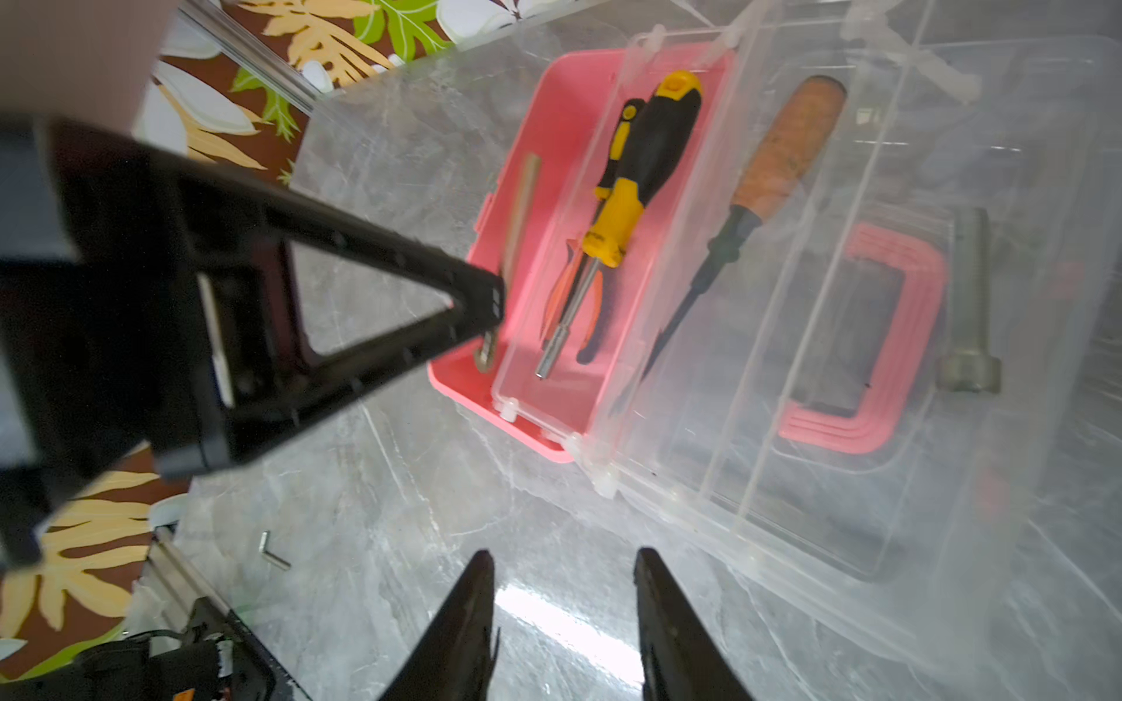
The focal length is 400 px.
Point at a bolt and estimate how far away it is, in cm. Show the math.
Pixel: (968, 366)
Edges: (968, 391), (976, 208)
Apparent span = √((976 - 968)² + (391 - 208)²) = 183 px
True span ≈ 6.0 cm
Depth = focal length · true span / apparent span = 400 · 6.0 / 183 = 13.1 cm
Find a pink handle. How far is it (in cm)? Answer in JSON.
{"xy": [855, 434], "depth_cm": 22.7}
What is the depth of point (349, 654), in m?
0.380
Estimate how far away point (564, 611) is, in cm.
28.9
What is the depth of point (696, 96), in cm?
21.9
